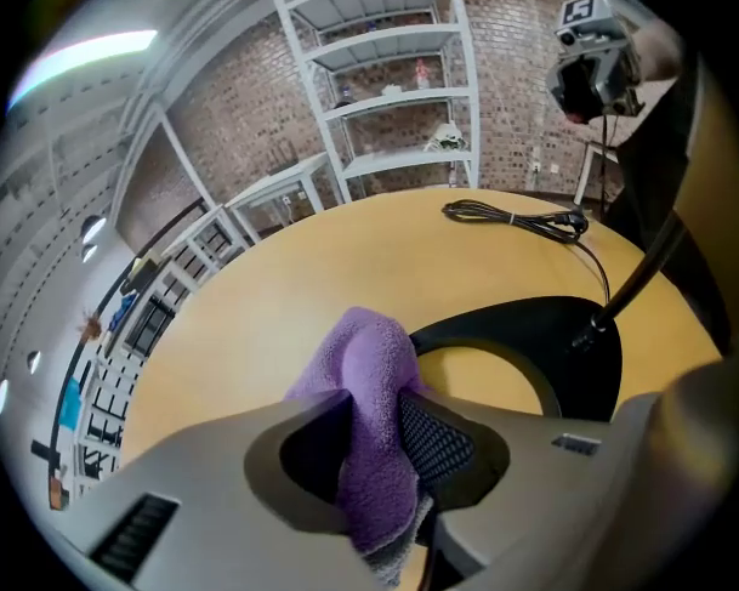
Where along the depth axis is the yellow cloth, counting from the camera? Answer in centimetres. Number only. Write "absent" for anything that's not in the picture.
absent
